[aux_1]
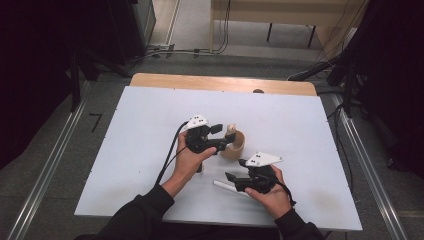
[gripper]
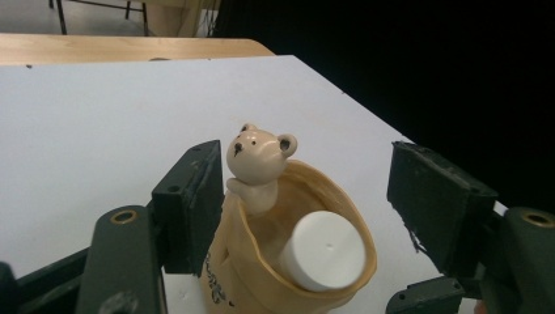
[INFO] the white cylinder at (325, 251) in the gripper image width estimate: 1.0in
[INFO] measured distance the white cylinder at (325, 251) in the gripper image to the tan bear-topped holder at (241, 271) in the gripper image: 1.5in
